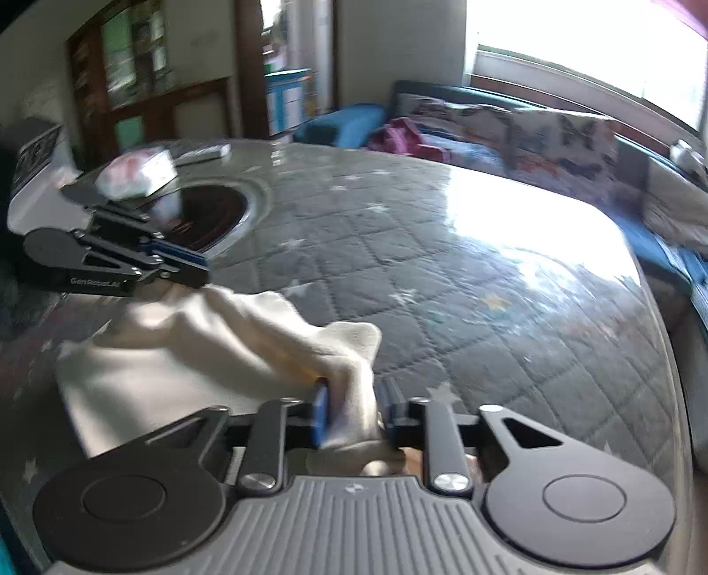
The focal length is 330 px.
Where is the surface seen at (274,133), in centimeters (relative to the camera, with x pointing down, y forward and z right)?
(-166.0, 281.0, -77.2)

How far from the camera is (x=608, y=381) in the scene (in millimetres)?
200

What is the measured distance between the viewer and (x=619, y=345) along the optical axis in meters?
0.225

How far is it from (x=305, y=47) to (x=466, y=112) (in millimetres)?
3069

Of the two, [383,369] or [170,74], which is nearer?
[383,369]

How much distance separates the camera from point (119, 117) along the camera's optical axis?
1.830m

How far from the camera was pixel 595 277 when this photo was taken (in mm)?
296

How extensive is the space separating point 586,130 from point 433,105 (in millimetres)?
832

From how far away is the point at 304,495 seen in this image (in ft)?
0.183

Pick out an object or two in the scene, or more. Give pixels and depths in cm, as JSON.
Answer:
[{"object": "round dark inset", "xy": [207, 212], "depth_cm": 39.1}, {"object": "tissue pack", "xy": [136, 173], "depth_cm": 41.3}, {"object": "remote", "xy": [204, 152], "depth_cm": 55.9}, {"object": "grey quilted table", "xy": [486, 309], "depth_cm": 25.6}, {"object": "cream cloth", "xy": [176, 367], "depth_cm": 16.4}]

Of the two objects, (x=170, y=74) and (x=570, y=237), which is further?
(x=170, y=74)

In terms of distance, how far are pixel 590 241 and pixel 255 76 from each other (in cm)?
254.1

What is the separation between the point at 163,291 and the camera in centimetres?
22.8

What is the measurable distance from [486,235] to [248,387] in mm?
302

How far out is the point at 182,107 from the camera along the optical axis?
2.069 m

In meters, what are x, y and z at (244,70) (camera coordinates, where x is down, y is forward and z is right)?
(-1.721, 1.863, -0.805)

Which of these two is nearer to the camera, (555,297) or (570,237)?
(555,297)

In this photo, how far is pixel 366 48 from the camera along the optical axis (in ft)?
5.069
